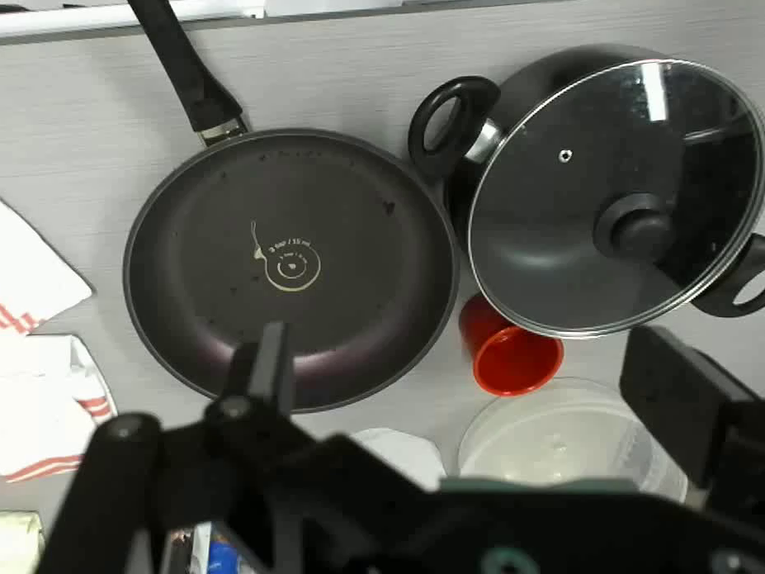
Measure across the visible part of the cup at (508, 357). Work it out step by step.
Actual size: about 10.6 cm
Edges: (460, 329), (548, 380)
Size in the image = sqrt((548 - 460)^2 + (380 - 329)^2) = 102 px
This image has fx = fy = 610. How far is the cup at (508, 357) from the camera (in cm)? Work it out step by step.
Distance = focal length * actual size / size in the image = 610 * 10.6 / 102 = 63.4 cm
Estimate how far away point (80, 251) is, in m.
0.598
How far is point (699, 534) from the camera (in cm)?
8.0
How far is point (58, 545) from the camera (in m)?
0.081
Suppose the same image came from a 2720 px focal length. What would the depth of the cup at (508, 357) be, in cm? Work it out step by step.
Distance = focal length * actual size / size in the image = 2720 * 10.6 / 102 = 282.7 cm
